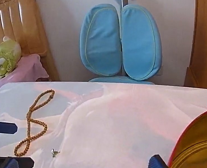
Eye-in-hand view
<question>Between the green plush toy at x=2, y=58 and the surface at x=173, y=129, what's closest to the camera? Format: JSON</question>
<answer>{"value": "surface at x=173, y=129"}</answer>
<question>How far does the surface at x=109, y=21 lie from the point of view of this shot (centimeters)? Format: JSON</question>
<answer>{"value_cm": 85.8}</answer>
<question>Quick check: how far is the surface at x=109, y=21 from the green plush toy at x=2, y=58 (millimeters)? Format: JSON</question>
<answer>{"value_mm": 679}</answer>
